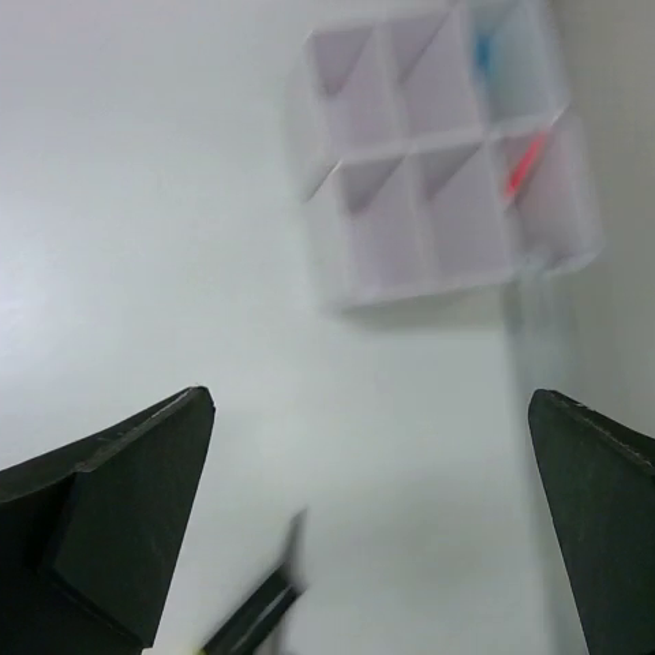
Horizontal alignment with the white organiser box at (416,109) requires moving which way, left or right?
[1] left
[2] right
2
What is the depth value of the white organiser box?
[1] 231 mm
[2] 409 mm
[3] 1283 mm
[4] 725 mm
2
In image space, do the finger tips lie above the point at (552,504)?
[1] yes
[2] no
1
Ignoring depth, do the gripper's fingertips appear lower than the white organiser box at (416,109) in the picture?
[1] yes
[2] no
1
